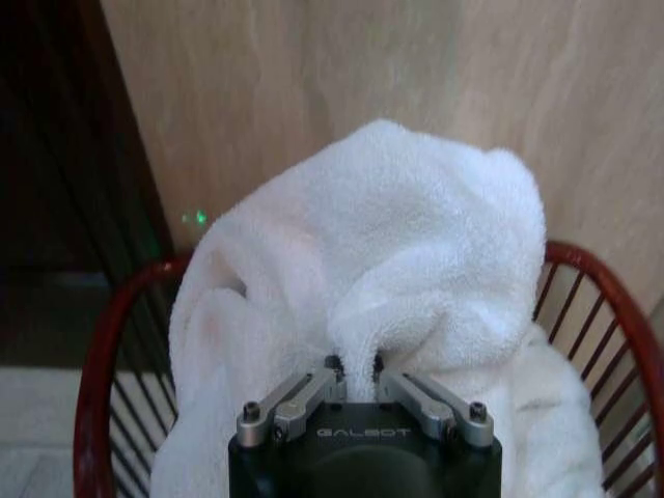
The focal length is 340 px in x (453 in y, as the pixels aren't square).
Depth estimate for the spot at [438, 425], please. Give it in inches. Depth: 4.9 inches.
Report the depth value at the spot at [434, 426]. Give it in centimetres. 12.4 centimetres, roughly.
